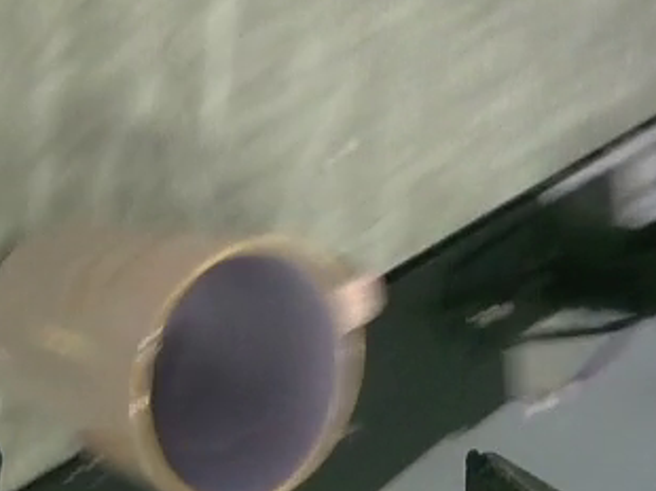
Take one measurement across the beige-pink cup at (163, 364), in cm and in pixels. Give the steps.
Physical span ≈ 7.4 cm
Edges: (119, 469), (218, 237)
Apparent span = √((218 - 119)² + (469 - 237)²) = 252 px
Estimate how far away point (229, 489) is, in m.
0.263
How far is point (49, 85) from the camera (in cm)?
31.4
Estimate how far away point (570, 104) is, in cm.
54.9
